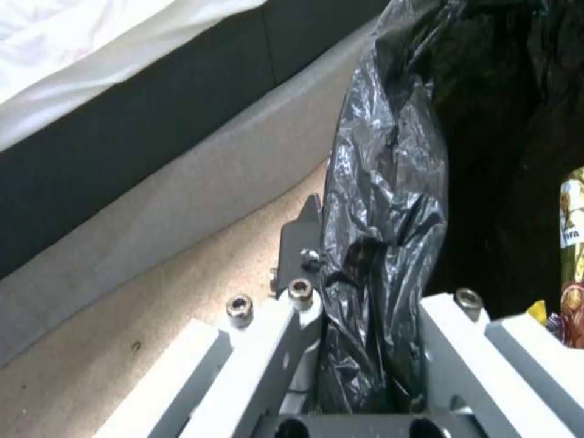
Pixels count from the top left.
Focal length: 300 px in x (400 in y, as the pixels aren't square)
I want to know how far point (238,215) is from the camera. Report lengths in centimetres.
55.0 centimetres.
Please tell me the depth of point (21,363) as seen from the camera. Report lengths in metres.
0.472 metres.
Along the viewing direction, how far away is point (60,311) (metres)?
0.488 metres.
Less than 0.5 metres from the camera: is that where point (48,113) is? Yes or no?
Yes.
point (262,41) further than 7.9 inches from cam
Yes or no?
Yes.
